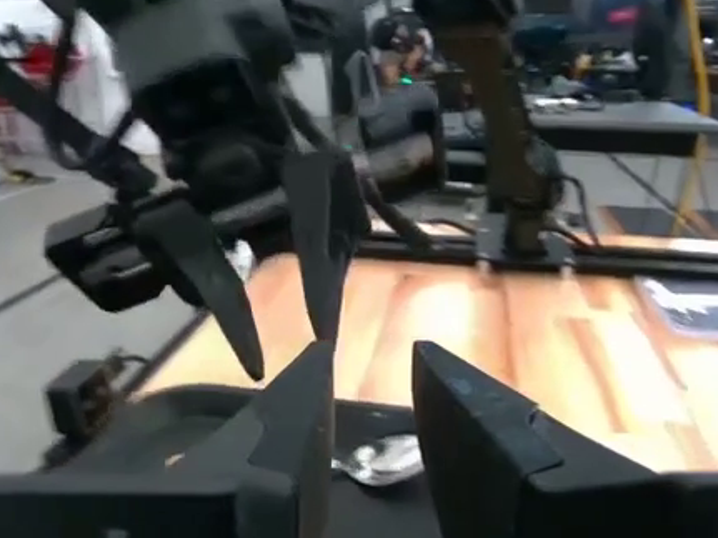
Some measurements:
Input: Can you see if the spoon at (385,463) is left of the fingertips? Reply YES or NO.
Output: NO
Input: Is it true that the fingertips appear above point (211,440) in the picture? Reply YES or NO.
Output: YES.
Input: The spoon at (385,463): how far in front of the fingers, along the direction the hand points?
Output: The axial distance from the jaws to the spoon at (385,463) is 21.7 cm.
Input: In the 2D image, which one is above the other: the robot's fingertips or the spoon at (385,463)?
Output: In the 2D image, the robot's fingertips are above the spoon at (385,463).
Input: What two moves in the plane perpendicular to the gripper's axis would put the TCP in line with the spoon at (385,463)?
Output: To line the gripper up with the spoon at (385,463) in its own frame, it should move 2.9 cm right and 21.2 cm down.
